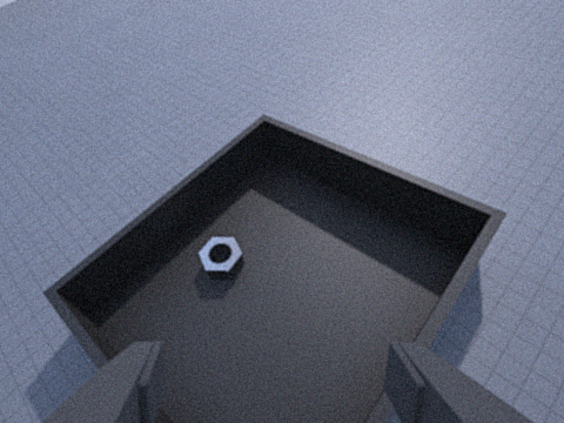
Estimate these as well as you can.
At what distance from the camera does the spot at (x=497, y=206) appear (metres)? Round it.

0.25 m

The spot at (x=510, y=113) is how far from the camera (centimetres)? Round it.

31 cm

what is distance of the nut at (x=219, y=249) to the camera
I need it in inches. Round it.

9 in

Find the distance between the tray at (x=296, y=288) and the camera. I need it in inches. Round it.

9 in

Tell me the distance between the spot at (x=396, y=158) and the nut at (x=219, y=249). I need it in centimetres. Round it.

16 cm

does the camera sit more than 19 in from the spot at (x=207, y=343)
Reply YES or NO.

NO

